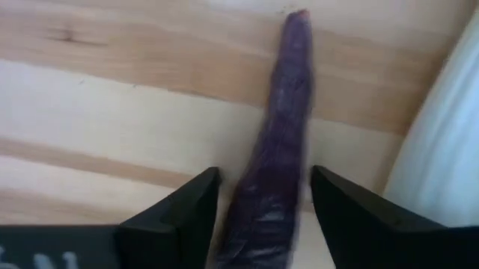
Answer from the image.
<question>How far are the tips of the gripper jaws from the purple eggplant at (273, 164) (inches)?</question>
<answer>0.7 inches.</answer>
